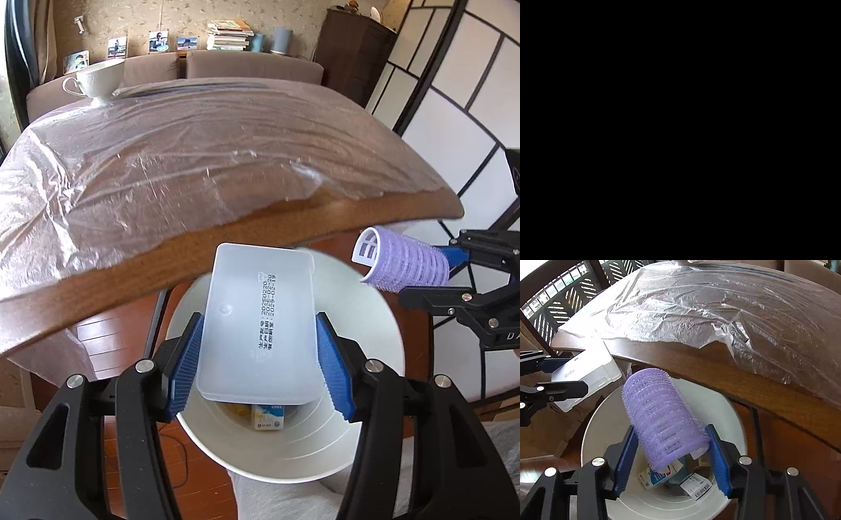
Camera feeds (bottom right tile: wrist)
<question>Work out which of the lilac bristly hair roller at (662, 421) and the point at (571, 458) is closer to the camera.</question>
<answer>the lilac bristly hair roller at (662, 421)</answer>
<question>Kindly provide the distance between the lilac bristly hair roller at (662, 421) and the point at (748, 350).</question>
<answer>0.133 m</answer>
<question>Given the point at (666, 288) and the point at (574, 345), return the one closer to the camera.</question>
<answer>the point at (574, 345)</answer>
